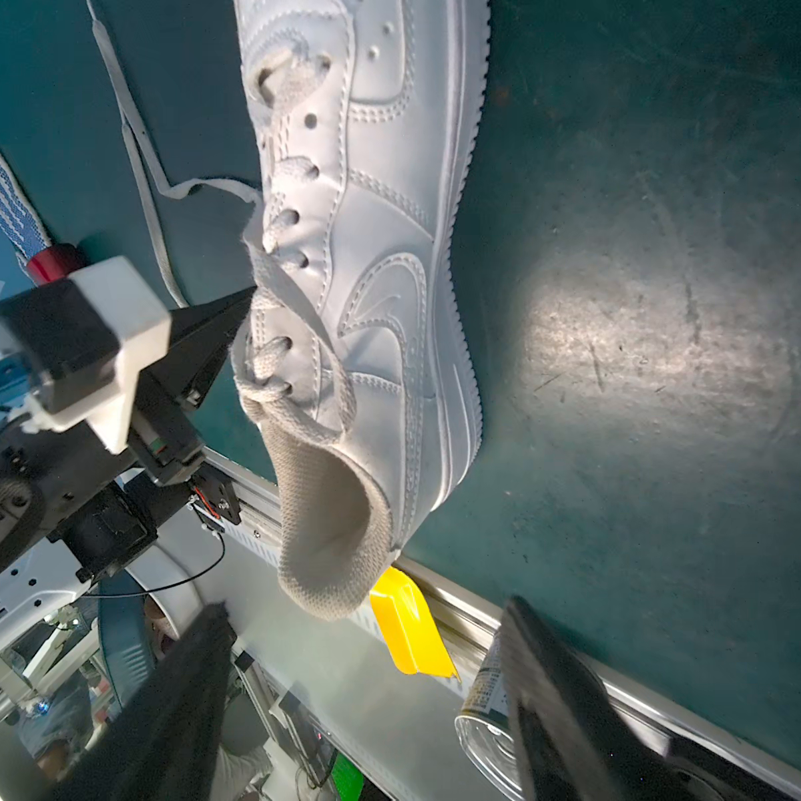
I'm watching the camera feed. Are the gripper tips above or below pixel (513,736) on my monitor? The gripper tips appear above pixel (513,736) in the picture.
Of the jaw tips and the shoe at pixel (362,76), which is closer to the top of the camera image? The shoe at pixel (362,76) is nearer the top of the camera image than the jaw tips.
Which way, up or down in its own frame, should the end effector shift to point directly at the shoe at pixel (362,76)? Go up.
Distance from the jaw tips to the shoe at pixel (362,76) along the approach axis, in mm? Estimated 86 millimeters.
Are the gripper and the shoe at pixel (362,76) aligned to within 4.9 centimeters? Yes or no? No
